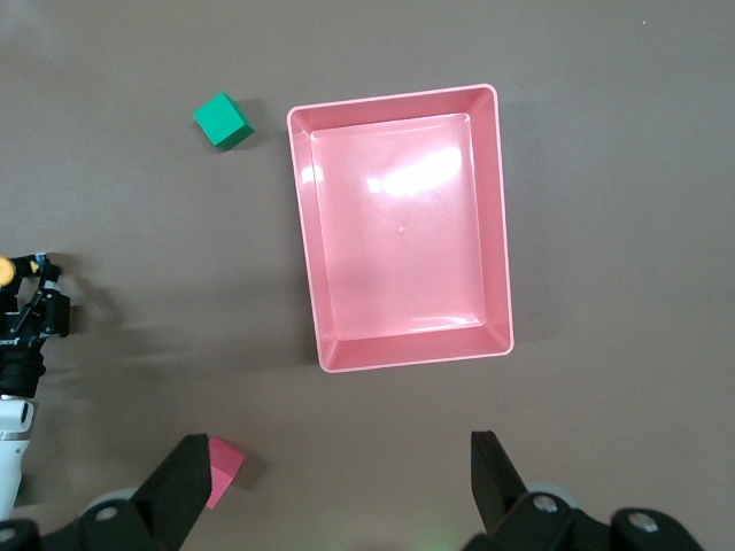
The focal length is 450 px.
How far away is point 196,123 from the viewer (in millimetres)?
605

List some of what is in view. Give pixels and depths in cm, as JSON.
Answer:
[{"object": "pink tray", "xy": [396, 235], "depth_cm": 62.2}]

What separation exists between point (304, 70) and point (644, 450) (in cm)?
74.0

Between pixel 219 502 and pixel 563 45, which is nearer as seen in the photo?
pixel 563 45

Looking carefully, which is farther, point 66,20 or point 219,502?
point 219,502

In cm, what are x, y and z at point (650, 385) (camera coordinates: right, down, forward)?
(41.3, 15.9, 64.9)

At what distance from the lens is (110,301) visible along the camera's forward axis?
0.65 m

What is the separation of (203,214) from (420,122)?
0.33 meters

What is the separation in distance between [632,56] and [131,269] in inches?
29.35

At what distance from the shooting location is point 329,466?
0.68 meters

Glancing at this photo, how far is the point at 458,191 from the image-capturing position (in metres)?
0.61

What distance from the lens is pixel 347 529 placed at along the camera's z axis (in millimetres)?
697

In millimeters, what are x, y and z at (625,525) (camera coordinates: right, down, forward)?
(55, 53, 95)

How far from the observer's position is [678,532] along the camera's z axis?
0.09 metres

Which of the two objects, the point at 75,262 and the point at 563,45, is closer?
the point at 563,45

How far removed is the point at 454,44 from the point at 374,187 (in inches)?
8.40

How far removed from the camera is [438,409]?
0.66 meters

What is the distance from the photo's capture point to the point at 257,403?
0.67m
